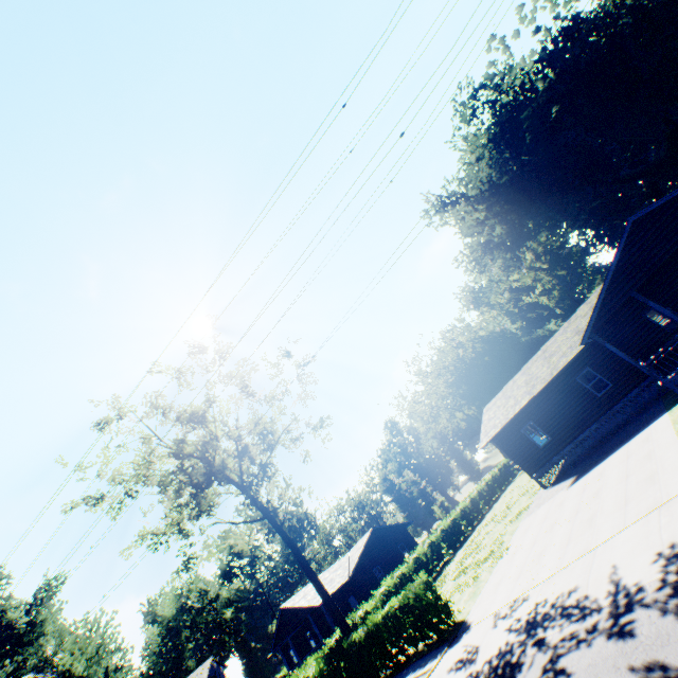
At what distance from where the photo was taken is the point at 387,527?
1596 inches

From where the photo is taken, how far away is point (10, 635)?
96.2 ft

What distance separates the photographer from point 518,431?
23.9 m

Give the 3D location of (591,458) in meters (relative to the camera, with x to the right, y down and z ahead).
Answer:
(14.87, 7.01, 19.95)

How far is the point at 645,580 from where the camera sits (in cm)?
698

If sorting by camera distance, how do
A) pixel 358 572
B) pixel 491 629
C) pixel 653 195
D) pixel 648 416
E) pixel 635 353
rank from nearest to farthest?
pixel 491 629, pixel 648 416, pixel 635 353, pixel 358 572, pixel 653 195

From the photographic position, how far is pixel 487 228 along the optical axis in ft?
143

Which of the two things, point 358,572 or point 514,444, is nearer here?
point 514,444

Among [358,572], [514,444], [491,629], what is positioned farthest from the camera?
[358,572]

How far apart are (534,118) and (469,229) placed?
46.9 feet

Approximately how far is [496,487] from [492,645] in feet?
129

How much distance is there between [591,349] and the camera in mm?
21000

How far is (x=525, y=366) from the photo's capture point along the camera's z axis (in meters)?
27.6

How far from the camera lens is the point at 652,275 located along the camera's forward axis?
16797 millimetres

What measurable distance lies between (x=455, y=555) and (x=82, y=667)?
32.3 metres

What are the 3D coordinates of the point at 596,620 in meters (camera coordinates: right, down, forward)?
(5.44, 5.93, 7.15)

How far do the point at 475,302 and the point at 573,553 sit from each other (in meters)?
64.9

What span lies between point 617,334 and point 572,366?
298 cm

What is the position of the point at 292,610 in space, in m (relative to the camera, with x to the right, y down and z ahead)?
(-4.47, 26.35, 32.88)

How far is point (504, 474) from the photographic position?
47.9 metres

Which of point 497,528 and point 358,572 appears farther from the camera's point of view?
point 358,572

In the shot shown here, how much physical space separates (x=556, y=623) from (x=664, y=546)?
311 cm
